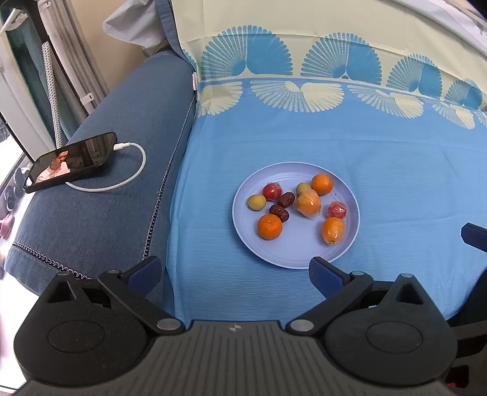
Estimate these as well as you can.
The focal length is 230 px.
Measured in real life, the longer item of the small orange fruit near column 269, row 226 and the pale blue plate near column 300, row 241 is the pale blue plate.
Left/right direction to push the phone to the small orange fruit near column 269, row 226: right.
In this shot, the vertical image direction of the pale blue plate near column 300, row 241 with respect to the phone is down.
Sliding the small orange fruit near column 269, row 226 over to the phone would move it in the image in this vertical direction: up.
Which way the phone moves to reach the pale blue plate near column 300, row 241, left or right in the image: right.
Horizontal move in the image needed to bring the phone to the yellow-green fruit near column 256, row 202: right.
